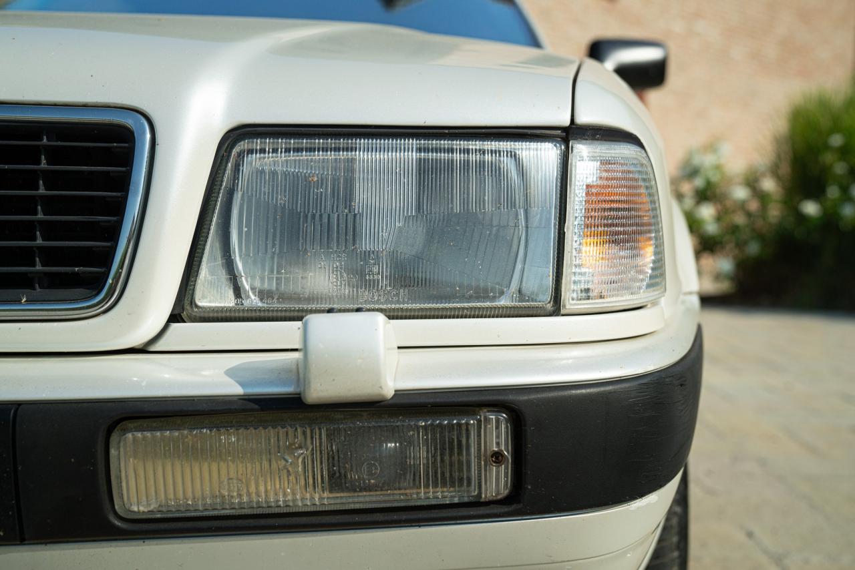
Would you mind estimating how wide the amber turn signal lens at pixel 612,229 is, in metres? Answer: Close to 0.087 metres.
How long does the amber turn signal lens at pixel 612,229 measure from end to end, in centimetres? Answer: 15.7 centimetres.
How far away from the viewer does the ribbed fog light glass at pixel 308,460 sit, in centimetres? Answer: 89.1 centimetres or so.
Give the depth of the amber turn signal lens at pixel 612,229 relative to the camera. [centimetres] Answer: It's 96.6 centimetres away.
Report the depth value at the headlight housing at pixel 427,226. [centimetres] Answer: Roughly 95.9 centimetres from the viewpoint.
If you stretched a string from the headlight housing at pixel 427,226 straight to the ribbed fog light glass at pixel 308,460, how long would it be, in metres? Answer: roughly 0.241 metres
